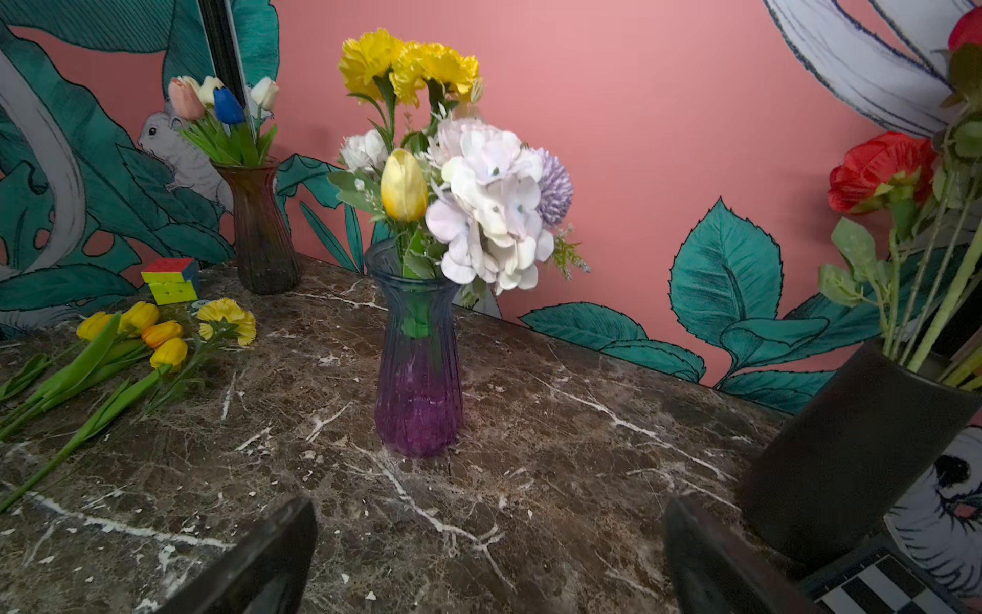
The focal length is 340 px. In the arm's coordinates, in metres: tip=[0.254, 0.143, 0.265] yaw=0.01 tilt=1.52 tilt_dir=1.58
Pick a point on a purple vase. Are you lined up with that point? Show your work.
Purple vase: pixel (418, 393)
Spot straight below the gripper: below the image
Error right in the image ≈ -0.059 m
Error up in the image ≈ 0.213 m
Image right, in the arm's axes = (cos(yaw), sin(yaw)) = (cos(0.01), sin(0.01)) = (1.000, 0.010)
Image up, in the arm's axes = (-sin(yaw), cos(yaw)) = (-0.010, 1.000)
Move = error right × image right + error up × image up = -0.059 × (1.000, 0.010) + 0.213 × (-0.010, 1.000) = (-0.061, 0.212) m
New position = tip + move = (0.254, 0.143) + (-0.061, 0.212) = (0.193, 0.355) m
Distance to move = √((-0.061)² + 0.212²) = 0.221 m
Lined up (within 0.02 m)? 0.221 ≥ 0.02, so no
